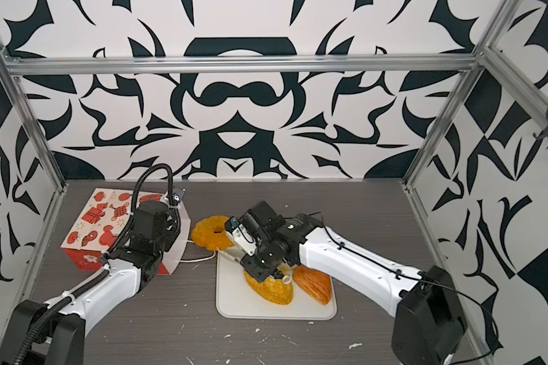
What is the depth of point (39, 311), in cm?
46.7
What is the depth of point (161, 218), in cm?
70.6
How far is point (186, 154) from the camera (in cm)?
119.5
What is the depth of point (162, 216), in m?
0.71
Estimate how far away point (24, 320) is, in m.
0.46
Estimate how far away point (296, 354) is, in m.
0.87
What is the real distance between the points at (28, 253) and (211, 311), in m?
0.59
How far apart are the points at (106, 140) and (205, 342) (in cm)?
67.7
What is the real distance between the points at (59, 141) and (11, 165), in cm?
18.5
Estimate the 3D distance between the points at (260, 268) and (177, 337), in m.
0.28
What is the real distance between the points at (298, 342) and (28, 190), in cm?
87.2
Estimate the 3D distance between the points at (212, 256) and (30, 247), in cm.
57.5
